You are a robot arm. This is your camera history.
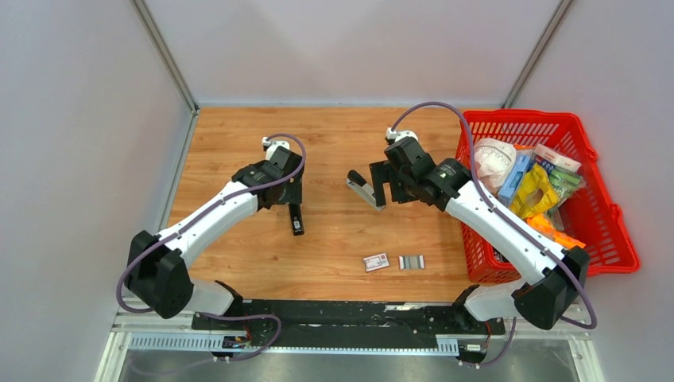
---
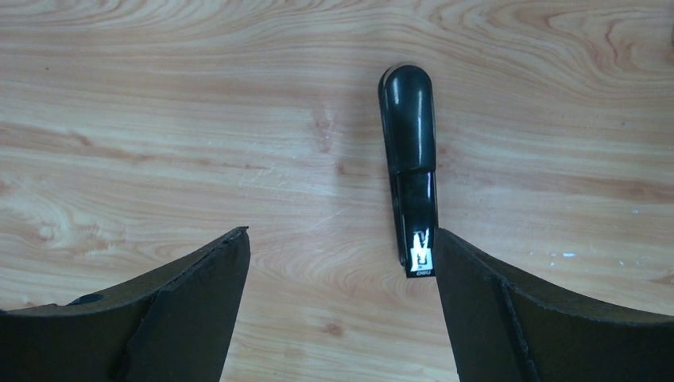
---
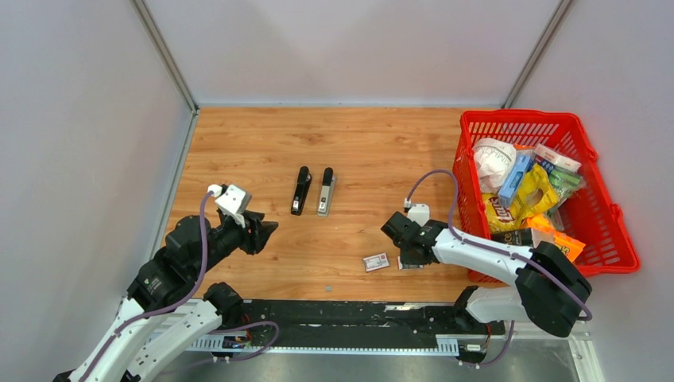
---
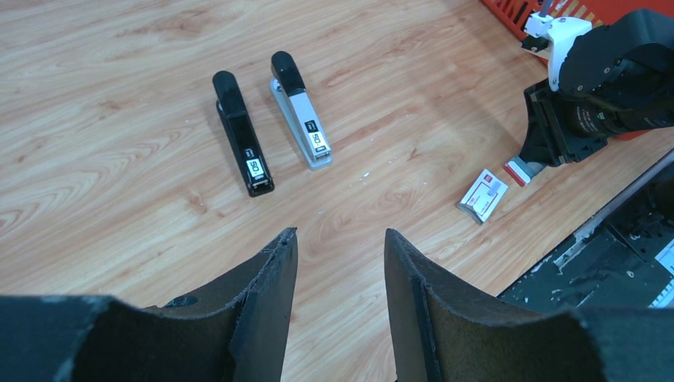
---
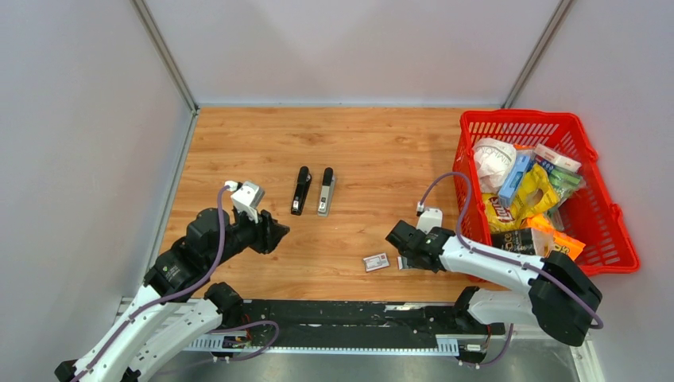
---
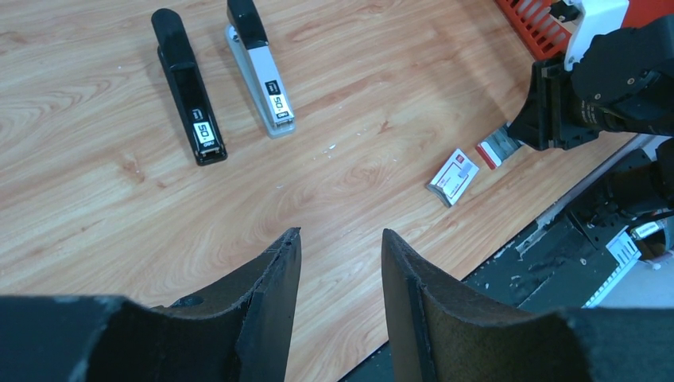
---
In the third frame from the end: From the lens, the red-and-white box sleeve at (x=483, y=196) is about 444 millimetres away.
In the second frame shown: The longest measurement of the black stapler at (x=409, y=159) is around 142 millimetres.
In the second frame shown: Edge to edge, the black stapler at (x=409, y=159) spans 30 millimetres.
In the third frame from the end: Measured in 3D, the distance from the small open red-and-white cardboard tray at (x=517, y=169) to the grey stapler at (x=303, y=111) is 301 millimetres.
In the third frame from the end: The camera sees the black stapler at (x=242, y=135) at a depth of 396 millimetres.
